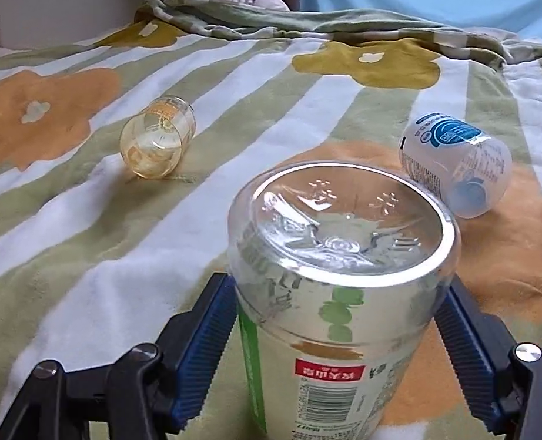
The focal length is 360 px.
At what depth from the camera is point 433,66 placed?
482mm

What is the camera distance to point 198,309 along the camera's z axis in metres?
0.100

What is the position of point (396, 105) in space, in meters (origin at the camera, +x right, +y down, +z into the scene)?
(0.148, -0.137, 0.398)

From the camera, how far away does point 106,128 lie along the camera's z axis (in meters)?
0.421

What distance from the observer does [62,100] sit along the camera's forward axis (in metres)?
0.468

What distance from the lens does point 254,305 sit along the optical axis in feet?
0.299

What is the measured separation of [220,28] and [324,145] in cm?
54.8

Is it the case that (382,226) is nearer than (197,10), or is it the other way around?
(382,226)

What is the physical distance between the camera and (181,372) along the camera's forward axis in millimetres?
77

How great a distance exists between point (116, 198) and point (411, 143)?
251 mm

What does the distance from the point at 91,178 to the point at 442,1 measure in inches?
42.60

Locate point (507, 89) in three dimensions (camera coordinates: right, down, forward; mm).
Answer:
(337, -186, 415)

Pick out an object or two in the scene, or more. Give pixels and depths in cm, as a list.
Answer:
- bed (56,233): 26.6 cm

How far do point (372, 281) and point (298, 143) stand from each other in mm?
289

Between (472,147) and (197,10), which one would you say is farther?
(197,10)

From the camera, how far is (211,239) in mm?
240

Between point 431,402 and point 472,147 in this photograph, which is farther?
point 472,147

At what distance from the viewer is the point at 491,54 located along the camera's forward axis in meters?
0.494
